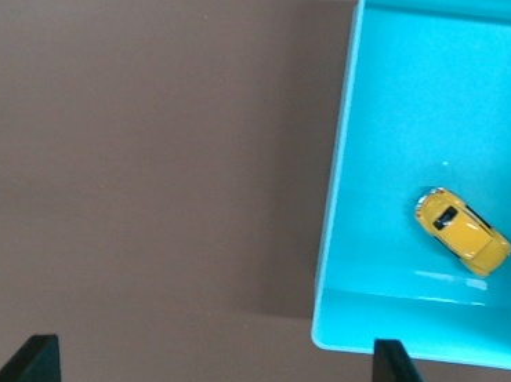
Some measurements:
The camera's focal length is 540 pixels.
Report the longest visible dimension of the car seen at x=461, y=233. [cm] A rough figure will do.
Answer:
~10 cm.
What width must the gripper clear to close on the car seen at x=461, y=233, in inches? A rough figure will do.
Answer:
~2 in.
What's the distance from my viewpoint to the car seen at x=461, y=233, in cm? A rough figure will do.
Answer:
~52 cm.
